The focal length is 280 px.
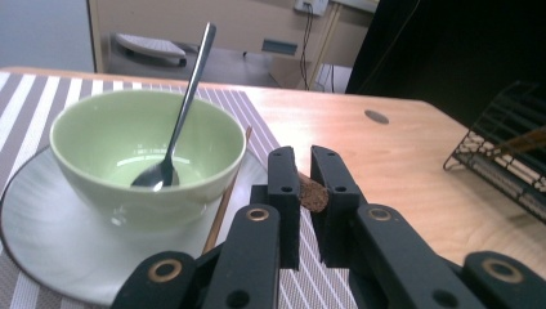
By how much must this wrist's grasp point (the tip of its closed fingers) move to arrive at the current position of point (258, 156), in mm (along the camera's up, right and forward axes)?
(5, -28, 210)

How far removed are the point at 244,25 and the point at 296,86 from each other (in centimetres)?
60.9

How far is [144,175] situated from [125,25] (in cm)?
133.7

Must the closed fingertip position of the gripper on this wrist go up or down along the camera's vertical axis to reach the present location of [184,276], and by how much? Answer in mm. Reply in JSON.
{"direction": "down", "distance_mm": 16}

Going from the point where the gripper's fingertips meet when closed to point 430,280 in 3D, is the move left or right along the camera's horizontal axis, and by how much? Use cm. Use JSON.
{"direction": "right", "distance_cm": 1.9}

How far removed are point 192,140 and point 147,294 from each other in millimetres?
208

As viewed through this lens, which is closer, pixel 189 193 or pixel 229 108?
pixel 189 193

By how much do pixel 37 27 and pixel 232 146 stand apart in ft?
4.474

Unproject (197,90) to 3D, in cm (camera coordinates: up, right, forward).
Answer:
(9.4, -11.2, 41.1)

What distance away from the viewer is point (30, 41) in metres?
1.128

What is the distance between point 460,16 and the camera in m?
1.337

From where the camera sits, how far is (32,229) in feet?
0.551

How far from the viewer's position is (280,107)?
0.441 m

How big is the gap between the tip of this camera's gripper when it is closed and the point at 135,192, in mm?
86

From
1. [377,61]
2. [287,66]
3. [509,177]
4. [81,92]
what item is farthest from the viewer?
[287,66]

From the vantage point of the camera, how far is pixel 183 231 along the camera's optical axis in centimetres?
20.9

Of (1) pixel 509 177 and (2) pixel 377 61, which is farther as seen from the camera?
(2) pixel 377 61

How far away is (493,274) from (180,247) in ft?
0.610

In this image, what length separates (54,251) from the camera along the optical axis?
0.550ft

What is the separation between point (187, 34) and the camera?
1.363 m

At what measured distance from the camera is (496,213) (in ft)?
1.195

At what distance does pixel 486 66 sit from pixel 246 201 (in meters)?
1.458

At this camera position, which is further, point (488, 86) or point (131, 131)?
point (488, 86)

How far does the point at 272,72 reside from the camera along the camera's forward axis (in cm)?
225.6

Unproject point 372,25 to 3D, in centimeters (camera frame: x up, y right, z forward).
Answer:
(66.4, 50.8, 142.4)

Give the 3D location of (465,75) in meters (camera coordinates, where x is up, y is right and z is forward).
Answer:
(0.377, 0.913, 1.319)

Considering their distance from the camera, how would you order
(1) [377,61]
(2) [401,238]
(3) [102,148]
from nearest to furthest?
(2) [401,238], (3) [102,148], (1) [377,61]
